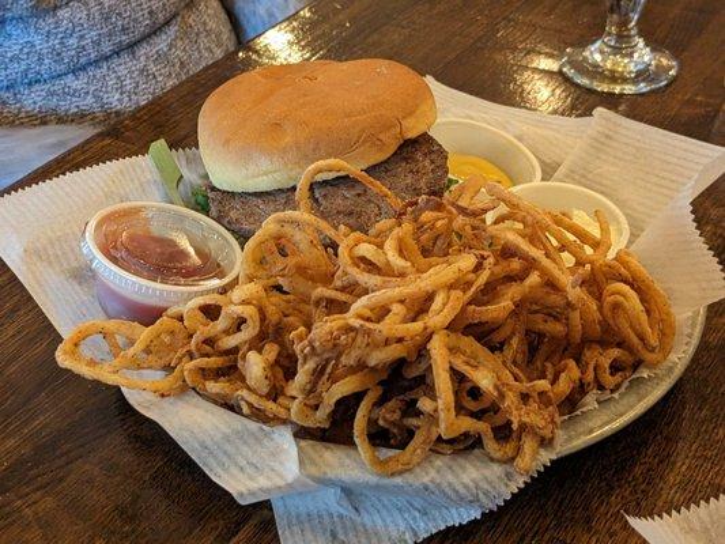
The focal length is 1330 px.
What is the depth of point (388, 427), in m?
0.479
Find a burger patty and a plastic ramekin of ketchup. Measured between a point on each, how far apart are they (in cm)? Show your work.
Burger patty: pixel (344, 191), depth ≈ 60.4 cm
Plastic ramekin of ketchup: pixel (157, 259), depth ≈ 57.0 cm
Difference across the image ≈ 8.6 cm
Depth difference = 60.4 - 57.0 = 3.4 cm
Straight-line distance = sqrt(difference across the image^2 + depth difference^2) = sqrt(8.6^2 + 3.4^2) = 9.2 cm
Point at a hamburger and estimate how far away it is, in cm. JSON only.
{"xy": [318, 129], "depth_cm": 59.9}
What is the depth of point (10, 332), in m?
0.565
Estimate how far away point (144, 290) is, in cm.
55.3
